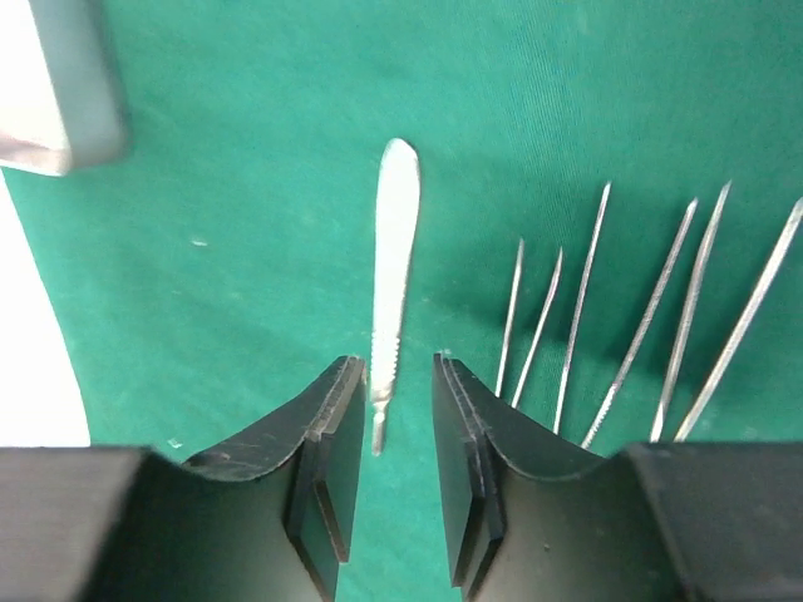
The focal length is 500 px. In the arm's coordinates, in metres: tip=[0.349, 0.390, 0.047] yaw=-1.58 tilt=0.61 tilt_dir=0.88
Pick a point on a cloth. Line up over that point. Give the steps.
Cloth: pixel (205, 262)
Where the gripper would land: (433, 314)
Gap right in the image: about -0.110 m
Gap up in the image: about -0.003 m
Image right, in the arm's axes = (cos(yaw), sin(yaw)) = (cos(-1.58), sin(-1.58)) = (-0.009, -1.000)
Image up, in the arm's axes = (-sin(yaw), cos(yaw)) = (1.000, -0.009)
Move = gap right * image right + gap up * image up = -0.110 * (-0.009, -1.000) + (-0.003) * (1.000, -0.009) = (-0.002, 0.110) m
Target = tip + move = (0.349, 0.390) + (-0.002, 0.110) = (0.347, 0.500) m
Length of the move = sqrt((-0.002)^2 + 0.110^2) = 0.110 m
Lined up already (within 0.02 m)? 0.110 >= 0.02, so no
